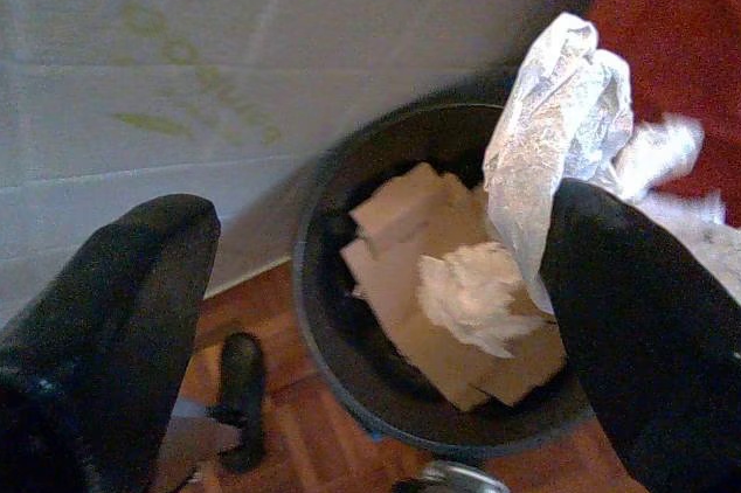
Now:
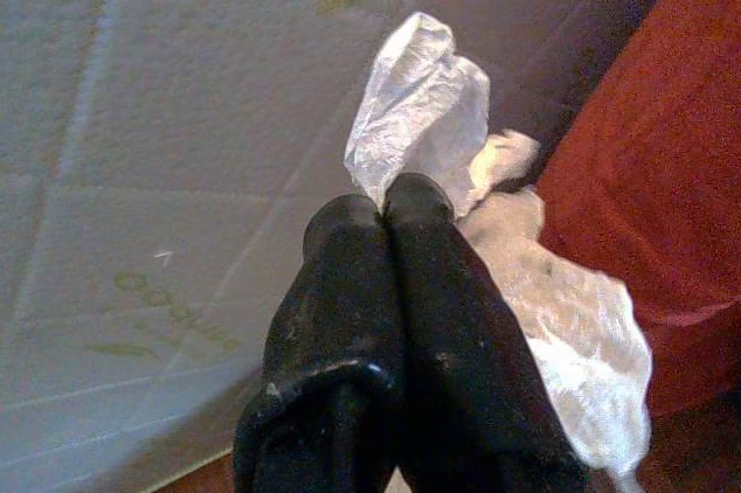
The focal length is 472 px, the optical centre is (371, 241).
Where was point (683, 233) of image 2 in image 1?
out of view
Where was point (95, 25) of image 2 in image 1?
out of view
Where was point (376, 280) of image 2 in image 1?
on the gripper
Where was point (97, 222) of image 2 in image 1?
out of view
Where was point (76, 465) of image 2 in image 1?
hidden
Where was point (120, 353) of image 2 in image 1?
[152, 128]
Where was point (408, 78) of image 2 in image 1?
moved
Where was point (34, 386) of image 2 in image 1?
[68, 159]
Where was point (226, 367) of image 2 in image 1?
[268, 162]
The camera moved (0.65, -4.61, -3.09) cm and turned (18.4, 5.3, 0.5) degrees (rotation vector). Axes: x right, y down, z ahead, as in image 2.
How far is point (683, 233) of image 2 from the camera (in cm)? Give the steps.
Match in image 1: out of view, so can't triangulate
Estimated depth ≈ 17.2 cm
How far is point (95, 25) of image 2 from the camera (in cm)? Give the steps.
Match in image 1: out of view, so can't triangulate
Estimated depth ≈ 13.3 cm
